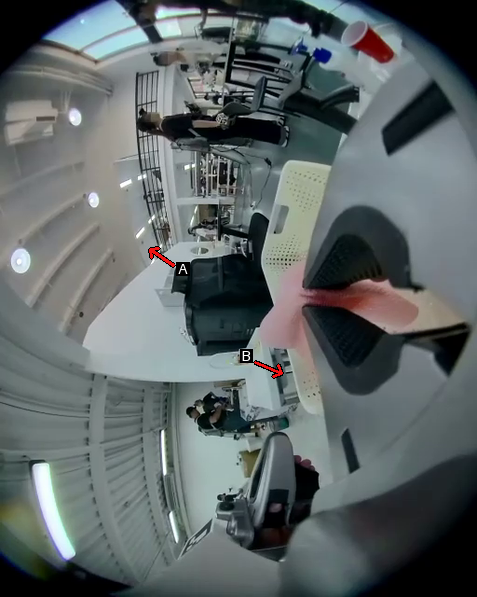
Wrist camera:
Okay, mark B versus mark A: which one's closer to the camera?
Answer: Mark B
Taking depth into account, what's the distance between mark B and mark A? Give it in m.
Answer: 8.01 meters
